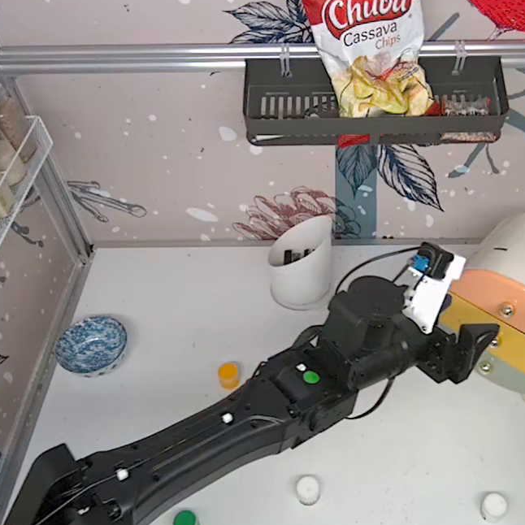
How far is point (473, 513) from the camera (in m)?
0.871
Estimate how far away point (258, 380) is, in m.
0.554
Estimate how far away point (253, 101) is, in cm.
94.7
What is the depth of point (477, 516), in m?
0.867
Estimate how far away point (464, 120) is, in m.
0.906
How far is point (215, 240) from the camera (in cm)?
126.4
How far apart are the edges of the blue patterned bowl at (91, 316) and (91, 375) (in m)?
0.104
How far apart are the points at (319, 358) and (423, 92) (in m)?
0.499
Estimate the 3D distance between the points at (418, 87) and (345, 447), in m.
0.569
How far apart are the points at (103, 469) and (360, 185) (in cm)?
85.2
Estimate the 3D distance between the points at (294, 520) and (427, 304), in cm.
43.8
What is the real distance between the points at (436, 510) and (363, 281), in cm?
46.0
